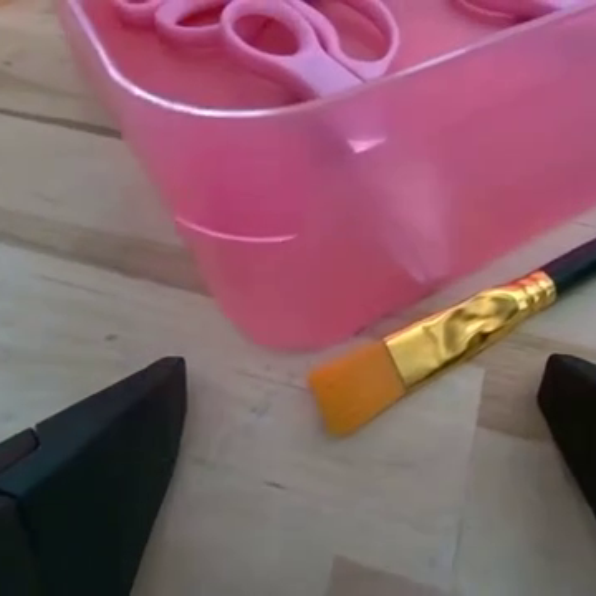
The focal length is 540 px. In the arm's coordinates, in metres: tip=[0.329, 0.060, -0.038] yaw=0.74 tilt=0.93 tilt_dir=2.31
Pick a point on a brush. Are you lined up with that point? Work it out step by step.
Brush: at (368, 379)
Spot straight below the gripper: (381, 387)
Error right in the image ≈ -0.003 m
Error up in the image ≈ 0.000 m
Image right, in the arm's axes = (cos(yaw), sin(yaw)) = (cos(0.74), sin(0.74)) = (0.738, 0.674)
Image up, in the arm's axes = (-sin(yaw), cos(yaw)) = (-0.674, 0.738)
Move = error right × image right + error up × image up = -0.003 × (0.738, 0.674) + 0.000 × (-0.674, 0.738) = (-0.002, -0.002) m
Target = tip + move = (0.329, 0.060) + (-0.002, -0.002) = (0.327, 0.058) m
Length of the move = √((-0.002)² + (-0.002)²) = 0.003 m
Lined up (within 0.02 m)? 0.003 < 0.02, so yes
